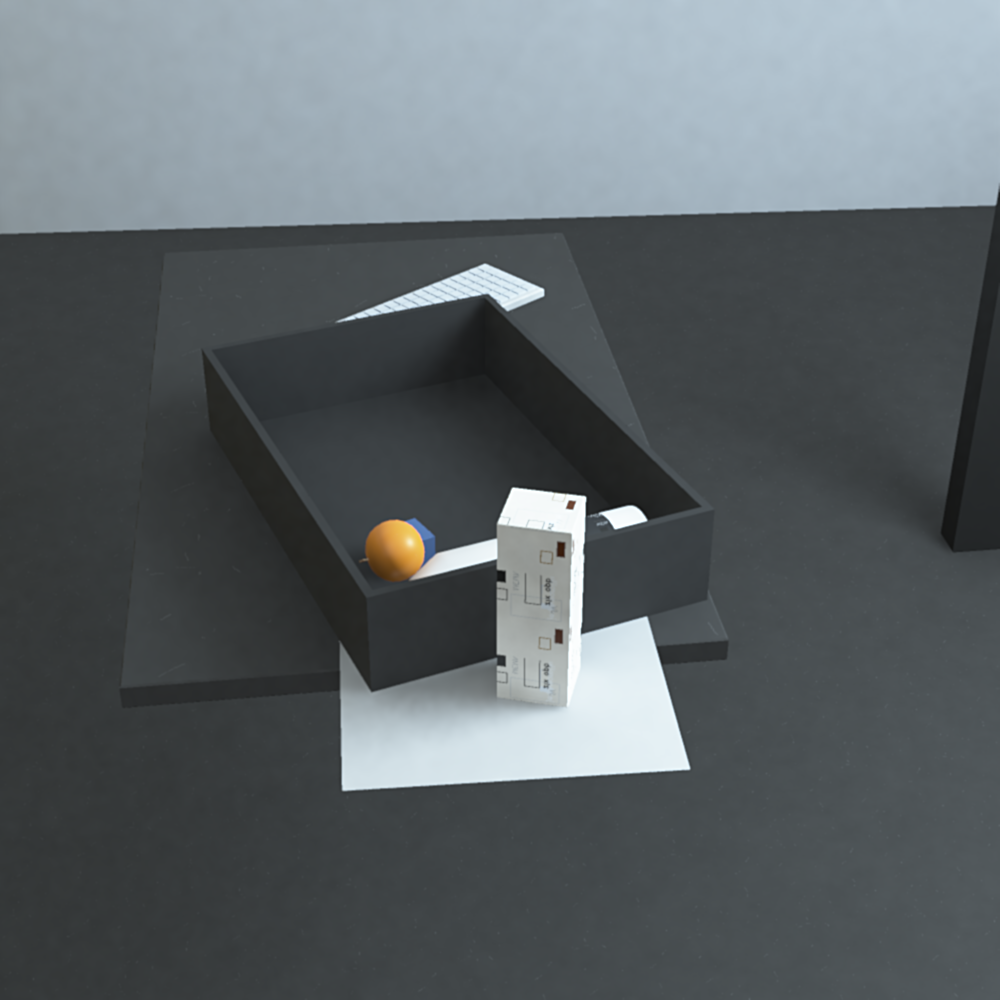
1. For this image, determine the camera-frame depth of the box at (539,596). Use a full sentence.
Along the camera's viewing axis, the box at (539,596) is 1.63 m out.
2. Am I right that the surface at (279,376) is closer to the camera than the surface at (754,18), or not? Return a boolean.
true
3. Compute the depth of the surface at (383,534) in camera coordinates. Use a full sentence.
The distance between the camera and the surface at (383,534) comes out to 1.76 m.
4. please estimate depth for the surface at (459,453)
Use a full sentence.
Relative to the camera, the surface at (459,453) sits at a depth of 2.13 m.
